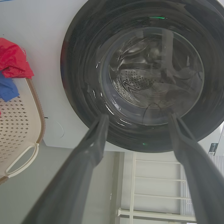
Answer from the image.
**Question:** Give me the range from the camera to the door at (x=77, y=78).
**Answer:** 17.8 inches.

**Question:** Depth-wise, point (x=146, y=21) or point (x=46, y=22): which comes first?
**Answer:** Point (x=146, y=21).

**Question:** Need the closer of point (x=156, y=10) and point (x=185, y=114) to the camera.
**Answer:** Point (x=156, y=10).

